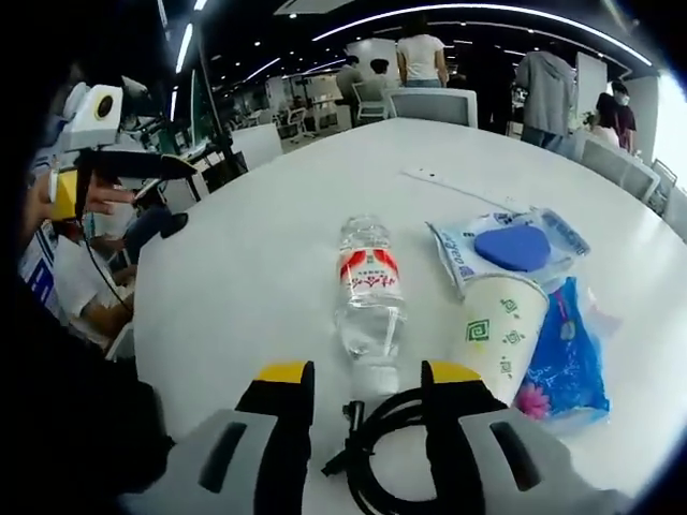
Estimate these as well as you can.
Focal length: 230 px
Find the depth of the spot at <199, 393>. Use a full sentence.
Relative to the camera, the spot at <199, 393> sits at a depth of 0.160 m.
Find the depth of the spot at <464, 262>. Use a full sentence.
Relative to the camera, the spot at <464, 262> sits at a depth of 0.220 m.
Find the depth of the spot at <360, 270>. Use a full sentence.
Relative to the camera, the spot at <360, 270> sits at a depth of 0.182 m.
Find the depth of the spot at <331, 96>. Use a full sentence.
Relative to the camera, the spot at <331, 96> sits at a depth of 3.885 m.
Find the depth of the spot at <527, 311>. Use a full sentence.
Relative to the camera, the spot at <527, 311> sits at a depth of 0.119 m.
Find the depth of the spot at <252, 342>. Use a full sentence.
Relative to the camera, the spot at <252, 342> sits at a depth of 0.203 m.
